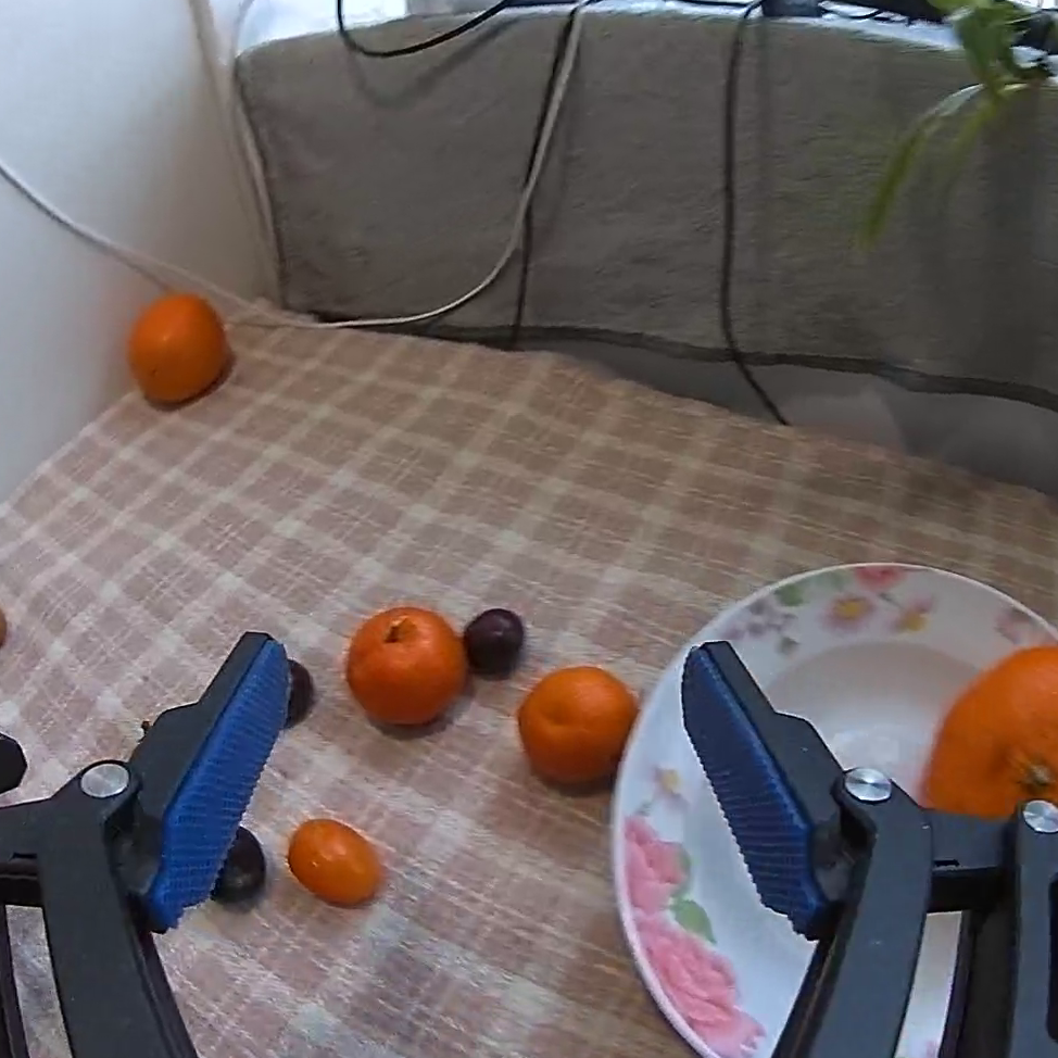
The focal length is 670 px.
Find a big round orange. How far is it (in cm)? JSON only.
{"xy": [405, 653], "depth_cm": 20.7}
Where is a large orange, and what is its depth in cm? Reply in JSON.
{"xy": [176, 349], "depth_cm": 37.7}
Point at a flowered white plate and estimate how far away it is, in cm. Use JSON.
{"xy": [864, 649], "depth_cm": 19.3}
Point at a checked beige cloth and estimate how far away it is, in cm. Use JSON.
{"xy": [460, 1035], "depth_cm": 13.6}
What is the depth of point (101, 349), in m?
0.393
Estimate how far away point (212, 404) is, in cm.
39.5
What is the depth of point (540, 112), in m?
0.300
